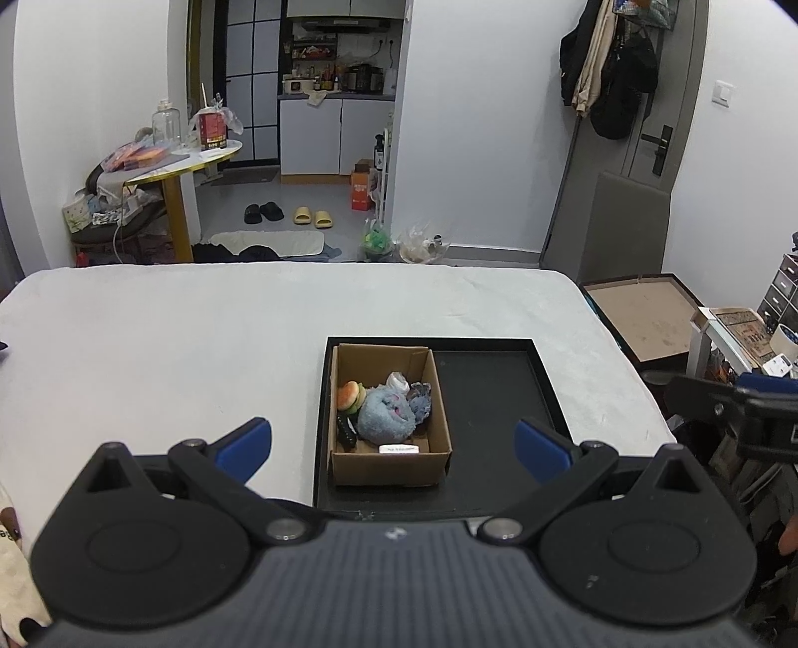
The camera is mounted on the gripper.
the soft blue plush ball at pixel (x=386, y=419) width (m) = 0.080
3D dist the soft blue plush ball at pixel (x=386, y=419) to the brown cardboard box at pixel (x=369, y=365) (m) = 0.117
